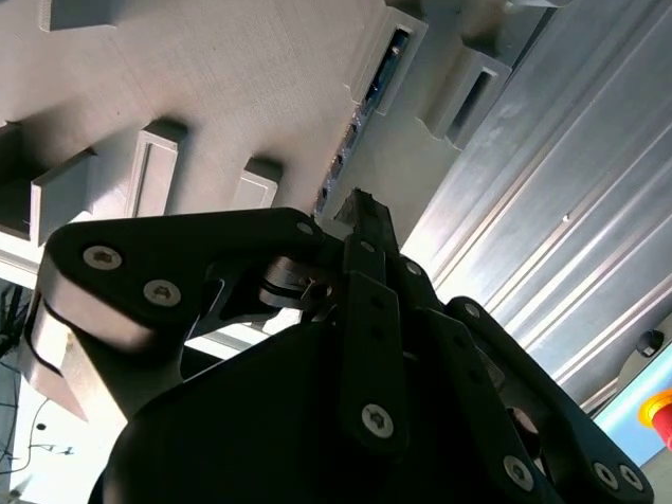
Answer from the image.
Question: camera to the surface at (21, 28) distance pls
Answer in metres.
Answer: 0.170 m or so.

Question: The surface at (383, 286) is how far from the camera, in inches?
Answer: 4.2 in, roughly.

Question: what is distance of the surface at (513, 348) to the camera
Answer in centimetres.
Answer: It's roughly 11.5 cm from the lens.

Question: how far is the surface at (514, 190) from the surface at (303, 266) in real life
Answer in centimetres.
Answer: Around 14.3 cm.

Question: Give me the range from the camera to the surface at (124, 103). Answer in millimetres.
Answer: Estimated at 186 mm.

